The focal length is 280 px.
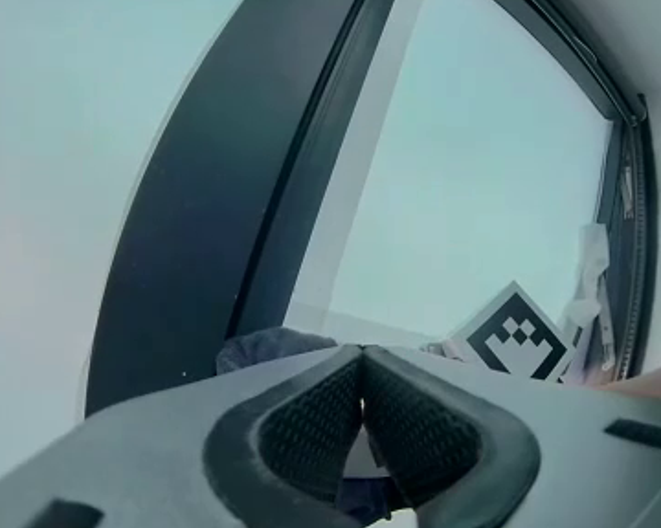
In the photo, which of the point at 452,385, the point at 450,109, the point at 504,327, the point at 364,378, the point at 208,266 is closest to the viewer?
the point at 452,385

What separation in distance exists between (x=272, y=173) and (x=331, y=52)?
0.12 meters

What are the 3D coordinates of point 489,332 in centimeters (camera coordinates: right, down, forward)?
(9.3, 4.4, 15.1)

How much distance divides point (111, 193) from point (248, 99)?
263 mm

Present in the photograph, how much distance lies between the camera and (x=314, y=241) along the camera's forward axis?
1.335 feet

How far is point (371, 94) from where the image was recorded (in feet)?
1.22

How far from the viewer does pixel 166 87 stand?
0.945 feet

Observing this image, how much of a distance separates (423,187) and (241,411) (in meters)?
0.43

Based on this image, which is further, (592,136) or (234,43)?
(592,136)

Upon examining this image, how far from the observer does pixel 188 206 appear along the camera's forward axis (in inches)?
6.57

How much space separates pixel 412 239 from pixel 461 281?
0.14 meters

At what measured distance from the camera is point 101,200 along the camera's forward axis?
30.2 centimetres

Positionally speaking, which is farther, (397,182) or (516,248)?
(516,248)

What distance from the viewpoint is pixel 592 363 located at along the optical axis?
597 millimetres

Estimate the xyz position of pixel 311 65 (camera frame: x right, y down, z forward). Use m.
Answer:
(-0.018, -0.152, 0.180)

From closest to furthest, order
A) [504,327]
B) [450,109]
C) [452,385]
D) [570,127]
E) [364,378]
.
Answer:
1. [452,385]
2. [364,378]
3. [504,327]
4. [450,109]
5. [570,127]

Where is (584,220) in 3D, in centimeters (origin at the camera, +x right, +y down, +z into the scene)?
(70.5, -9.2, 58.5)

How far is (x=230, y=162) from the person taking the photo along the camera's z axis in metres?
0.17

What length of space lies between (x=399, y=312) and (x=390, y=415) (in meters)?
0.39

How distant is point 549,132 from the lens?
1.598 ft

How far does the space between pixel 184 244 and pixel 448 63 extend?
0.51m

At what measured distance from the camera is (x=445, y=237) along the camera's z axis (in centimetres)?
46.4

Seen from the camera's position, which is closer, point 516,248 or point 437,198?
point 437,198
